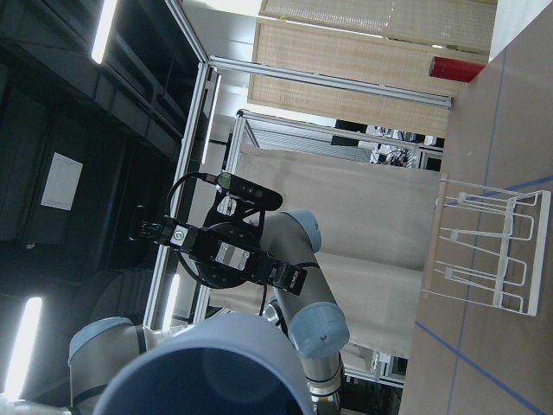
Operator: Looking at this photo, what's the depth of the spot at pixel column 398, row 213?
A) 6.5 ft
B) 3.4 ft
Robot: A) 6.5 ft
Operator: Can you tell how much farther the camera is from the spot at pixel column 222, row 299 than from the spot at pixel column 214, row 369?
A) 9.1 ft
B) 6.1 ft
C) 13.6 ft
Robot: B) 6.1 ft
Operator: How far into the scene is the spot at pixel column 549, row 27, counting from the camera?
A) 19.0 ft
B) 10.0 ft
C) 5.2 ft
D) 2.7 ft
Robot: D) 2.7 ft
